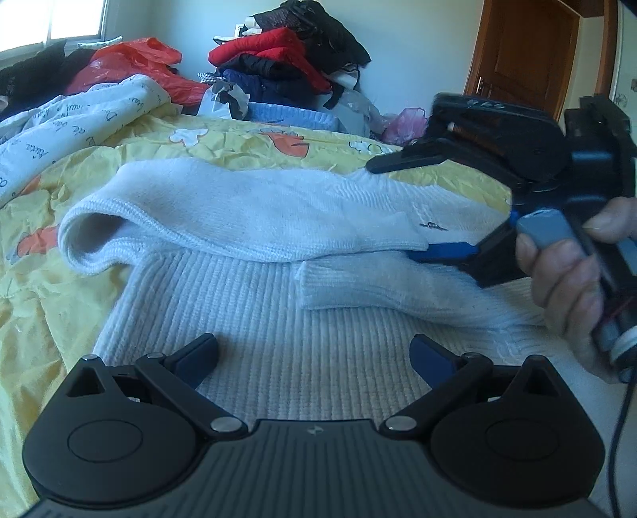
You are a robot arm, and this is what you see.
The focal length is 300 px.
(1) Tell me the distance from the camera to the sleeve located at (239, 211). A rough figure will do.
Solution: around 22 cm
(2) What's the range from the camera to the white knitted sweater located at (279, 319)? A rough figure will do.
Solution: around 16 cm
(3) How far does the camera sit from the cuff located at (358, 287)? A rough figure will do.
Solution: around 18 cm
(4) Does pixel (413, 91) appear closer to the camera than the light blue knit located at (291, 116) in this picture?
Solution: nope
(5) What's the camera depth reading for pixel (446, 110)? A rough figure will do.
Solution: around 14 cm
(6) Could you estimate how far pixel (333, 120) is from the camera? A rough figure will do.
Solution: around 71 cm
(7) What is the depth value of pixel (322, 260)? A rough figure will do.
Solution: around 20 cm
